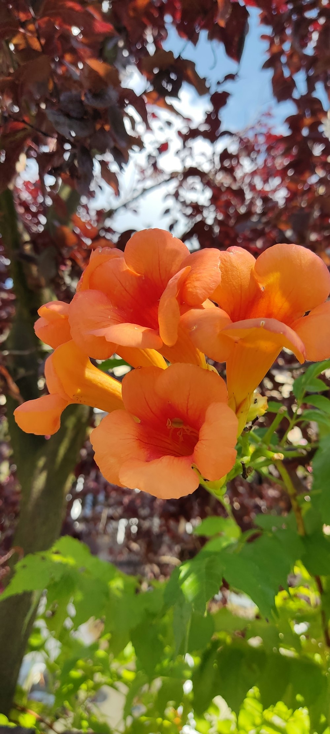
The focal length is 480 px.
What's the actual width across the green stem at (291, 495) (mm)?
Around 4 mm across.
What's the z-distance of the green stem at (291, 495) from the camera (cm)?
The camera is 22.3 cm from the green stem at (291, 495).
